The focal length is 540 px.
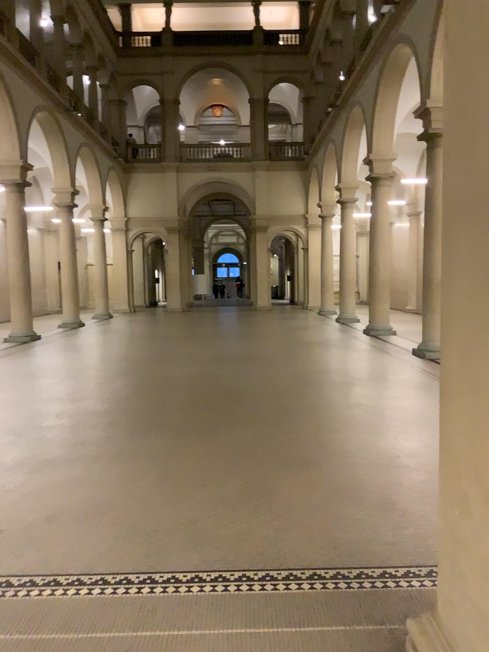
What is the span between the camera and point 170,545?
10.3ft

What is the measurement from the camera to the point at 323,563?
2.91 meters

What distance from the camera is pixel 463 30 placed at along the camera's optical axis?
5.54 ft

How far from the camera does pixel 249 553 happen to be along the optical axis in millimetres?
3027

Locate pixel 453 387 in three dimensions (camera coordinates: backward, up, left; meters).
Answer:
(-1.88, -0.24, -0.73)

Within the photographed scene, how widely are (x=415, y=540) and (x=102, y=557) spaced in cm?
179

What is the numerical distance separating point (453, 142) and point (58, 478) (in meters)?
3.67

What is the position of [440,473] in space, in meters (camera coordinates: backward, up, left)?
(-1.94, -0.55, -0.71)

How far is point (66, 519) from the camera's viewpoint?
11.5 ft

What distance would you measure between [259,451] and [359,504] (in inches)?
49.5

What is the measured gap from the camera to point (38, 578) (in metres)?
2.82

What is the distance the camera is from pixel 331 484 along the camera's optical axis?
13.0 ft

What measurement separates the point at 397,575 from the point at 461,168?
2.06 metres

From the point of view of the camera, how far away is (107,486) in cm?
402

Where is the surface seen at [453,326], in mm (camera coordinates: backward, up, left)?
(-1887, -25, -732)

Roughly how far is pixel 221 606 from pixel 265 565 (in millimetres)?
404

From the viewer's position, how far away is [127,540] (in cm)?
320
